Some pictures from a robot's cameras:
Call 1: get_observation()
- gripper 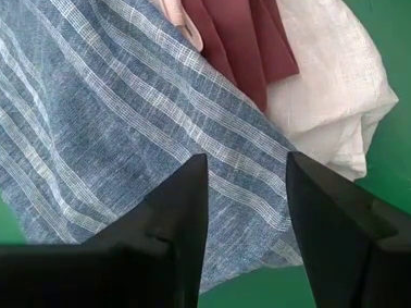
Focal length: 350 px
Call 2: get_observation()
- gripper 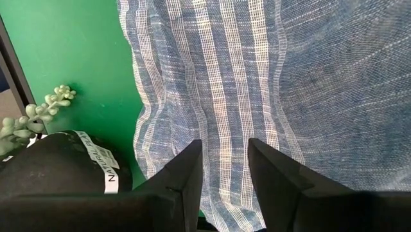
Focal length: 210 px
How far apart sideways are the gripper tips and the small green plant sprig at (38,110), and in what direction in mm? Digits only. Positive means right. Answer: -150
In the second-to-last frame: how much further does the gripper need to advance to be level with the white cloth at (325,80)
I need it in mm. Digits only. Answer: 106
